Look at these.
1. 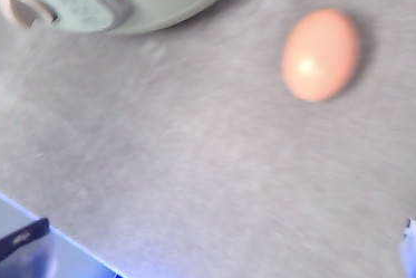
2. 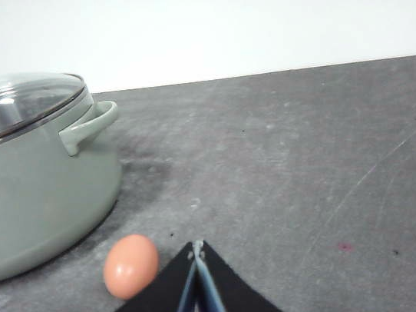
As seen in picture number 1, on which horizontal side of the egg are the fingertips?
left
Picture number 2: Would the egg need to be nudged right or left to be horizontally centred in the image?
right
